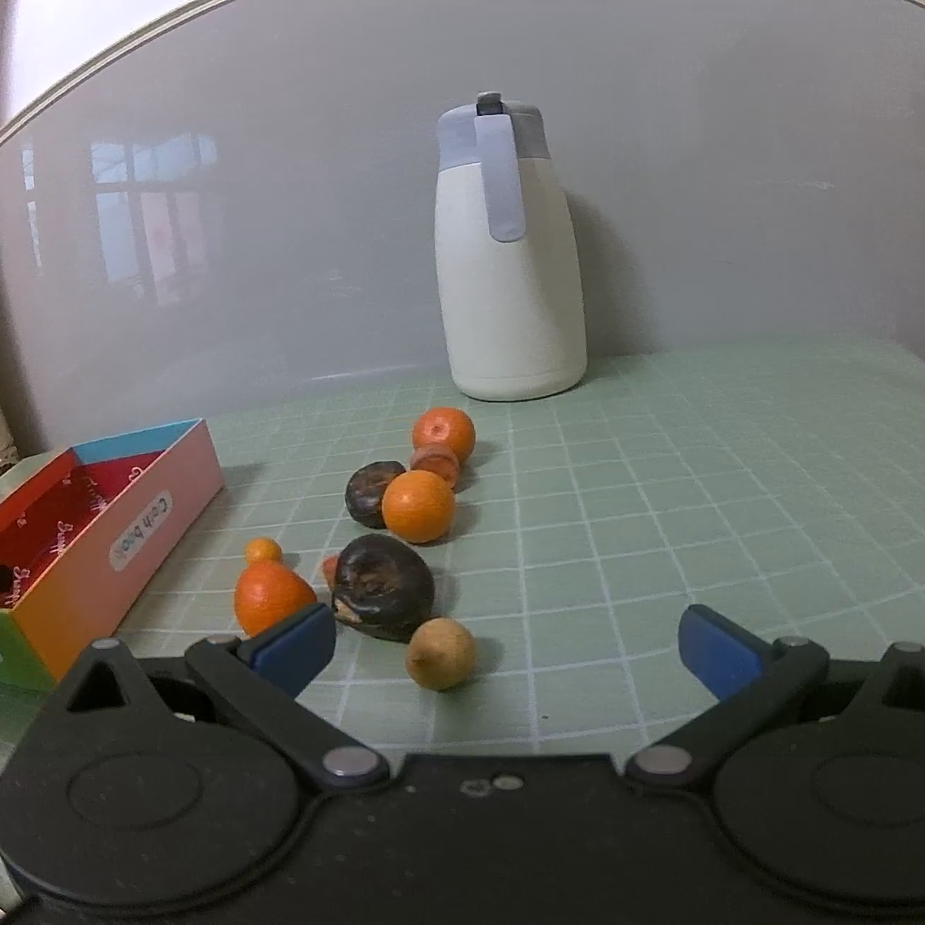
Measured in 3D, the distance from the small tan fruit @ (442,653) to the grey lid @ (459,139) is 377 mm.
Looking at the dark brown fruit @ (383,588) and the small tan fruit @ (442,653), the one further back is the dark brown fruit.
The width of the small tan fruit @ (442,653) is 26 mm.
